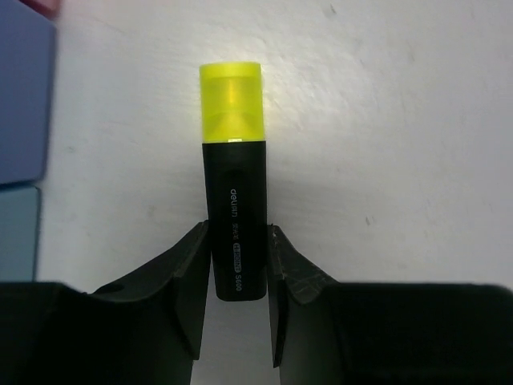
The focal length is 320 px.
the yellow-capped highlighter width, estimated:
0.025 meters
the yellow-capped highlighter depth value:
0.125 meters
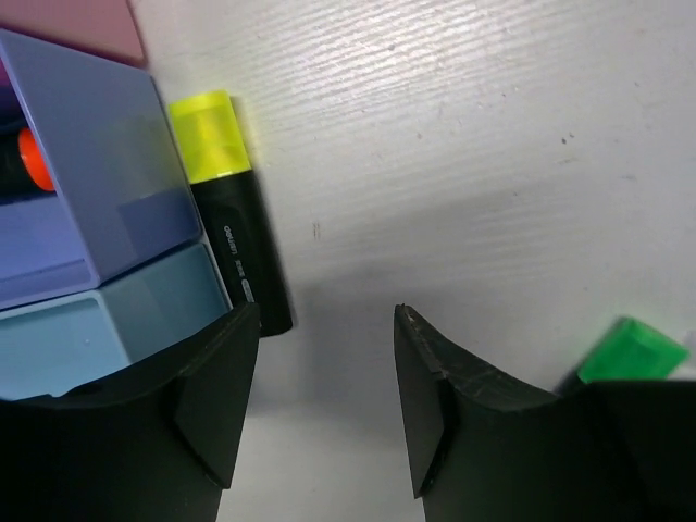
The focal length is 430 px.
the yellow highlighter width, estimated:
0.026 meters
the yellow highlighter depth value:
0.166 meters
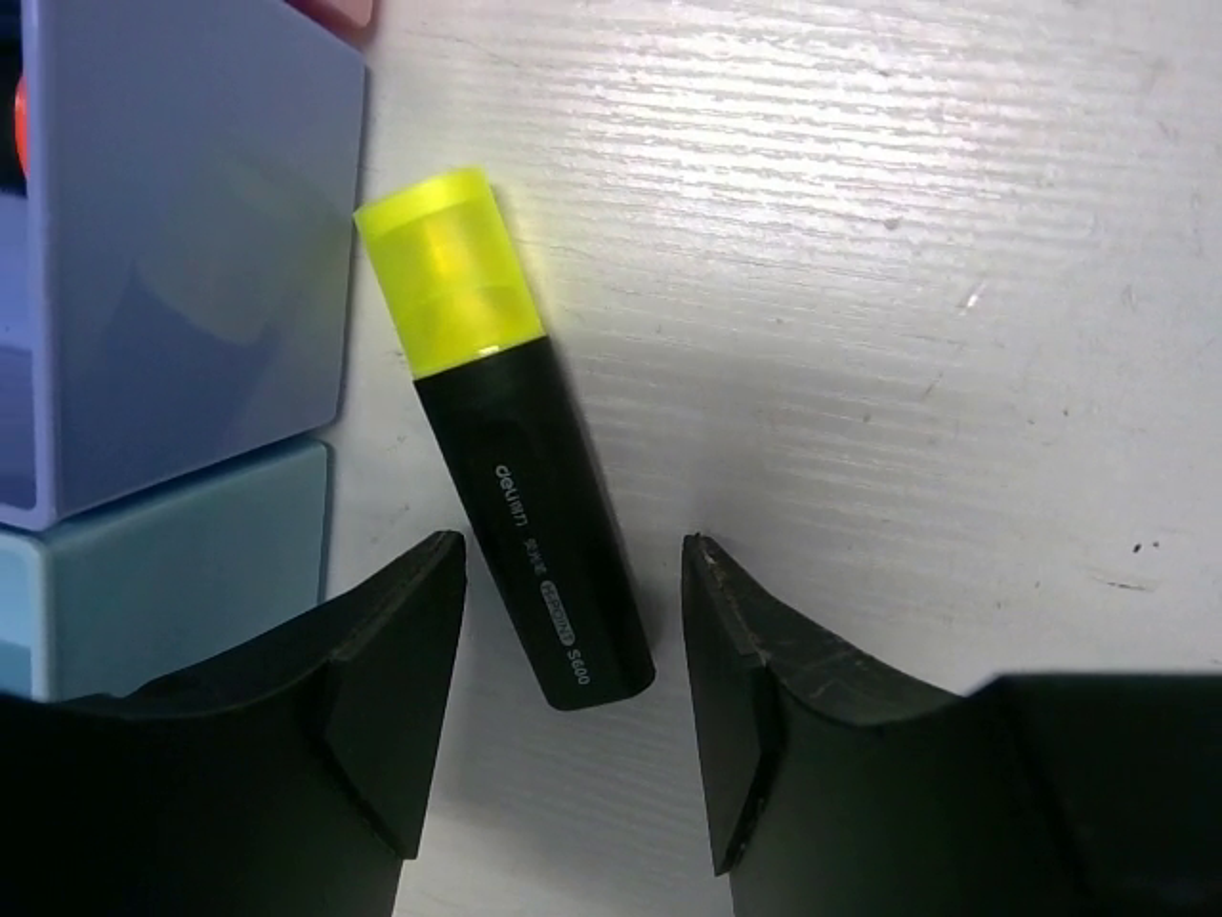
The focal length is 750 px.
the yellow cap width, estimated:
0.025 meters
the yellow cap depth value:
0.131 meters
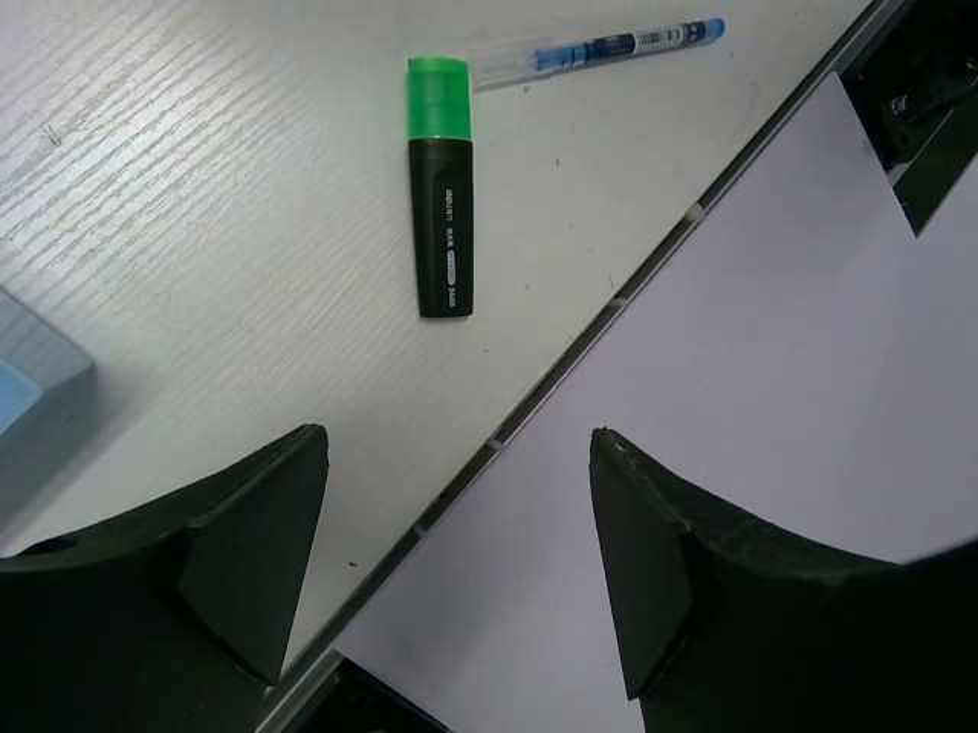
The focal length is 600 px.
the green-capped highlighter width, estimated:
0.026 meters
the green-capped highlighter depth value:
0.241 meters
